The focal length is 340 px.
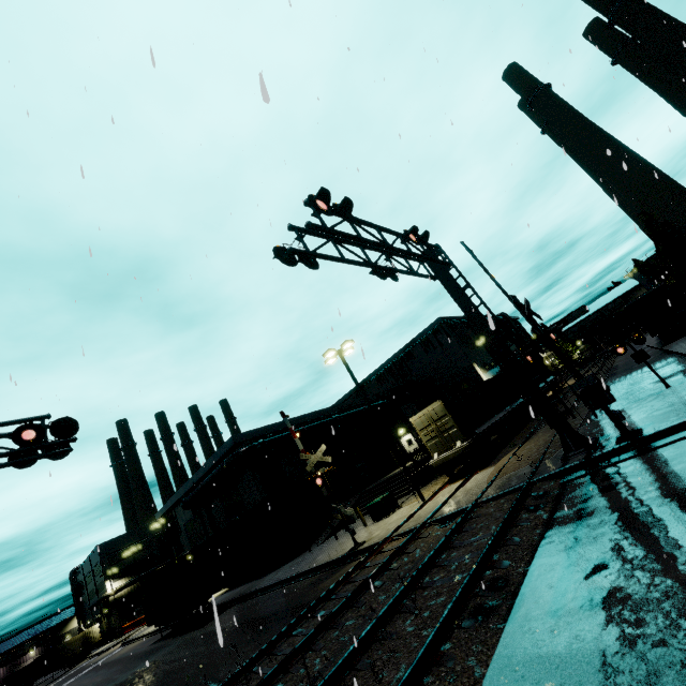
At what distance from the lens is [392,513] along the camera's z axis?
793 inches

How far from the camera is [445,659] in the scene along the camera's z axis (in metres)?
5.13

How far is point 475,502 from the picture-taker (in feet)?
39.2

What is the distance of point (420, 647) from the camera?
585 centimetres

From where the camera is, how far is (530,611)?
5.34 meters

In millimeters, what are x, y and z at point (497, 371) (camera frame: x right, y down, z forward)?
(23439, 4298, 51906)

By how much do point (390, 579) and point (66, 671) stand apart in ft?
239

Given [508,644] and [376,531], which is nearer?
[508,644]

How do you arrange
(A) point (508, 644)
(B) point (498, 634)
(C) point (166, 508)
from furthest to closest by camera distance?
(C) point (166, 508) → (B) point (498, 634) → (A) point (508, 644)

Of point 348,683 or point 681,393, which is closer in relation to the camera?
point 348,683

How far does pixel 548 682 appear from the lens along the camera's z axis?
3965mm

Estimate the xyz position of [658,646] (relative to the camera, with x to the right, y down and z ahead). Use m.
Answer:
(3.34, 3.22, 3.63)

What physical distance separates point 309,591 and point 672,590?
14.1 m

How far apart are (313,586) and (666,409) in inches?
581

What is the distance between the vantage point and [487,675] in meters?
4.57

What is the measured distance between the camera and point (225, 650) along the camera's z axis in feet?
43.1

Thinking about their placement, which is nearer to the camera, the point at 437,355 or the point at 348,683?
the point at 348,683

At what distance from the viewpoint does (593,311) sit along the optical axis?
239ft

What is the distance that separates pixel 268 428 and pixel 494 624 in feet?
92.1

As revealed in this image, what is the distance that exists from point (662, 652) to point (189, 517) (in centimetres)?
4279

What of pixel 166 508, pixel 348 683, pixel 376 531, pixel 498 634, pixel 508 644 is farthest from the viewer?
pixel 166 508

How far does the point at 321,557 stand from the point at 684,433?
17679 mm

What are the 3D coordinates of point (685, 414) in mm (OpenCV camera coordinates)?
(8931, 1859, 8945)
